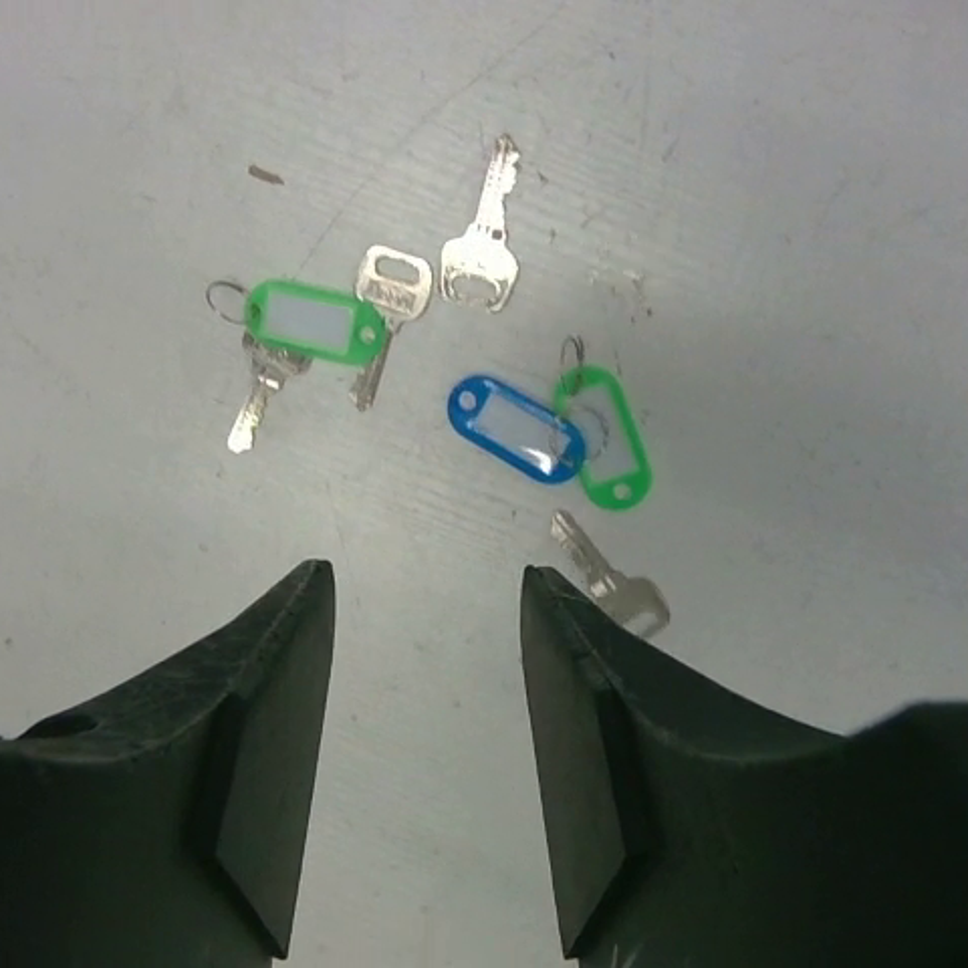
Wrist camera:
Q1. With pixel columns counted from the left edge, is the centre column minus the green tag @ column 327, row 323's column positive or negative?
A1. positive

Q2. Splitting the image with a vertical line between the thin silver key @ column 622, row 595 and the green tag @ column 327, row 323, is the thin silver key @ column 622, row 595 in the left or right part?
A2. right

